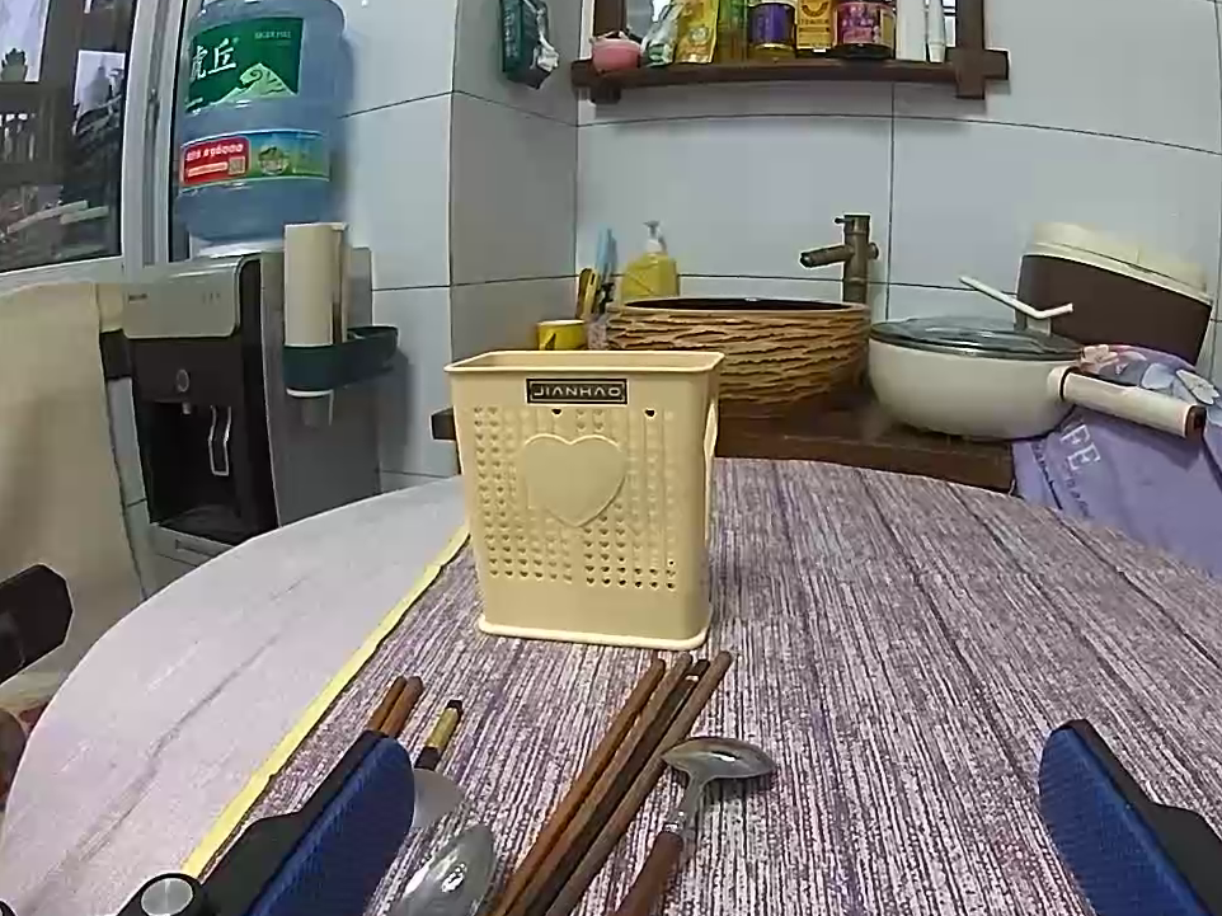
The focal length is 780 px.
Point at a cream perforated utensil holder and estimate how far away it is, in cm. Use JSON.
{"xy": [584, 452], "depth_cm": 39.4}
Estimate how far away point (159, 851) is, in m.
0.230
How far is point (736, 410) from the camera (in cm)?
101.5
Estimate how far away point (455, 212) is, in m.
1.060
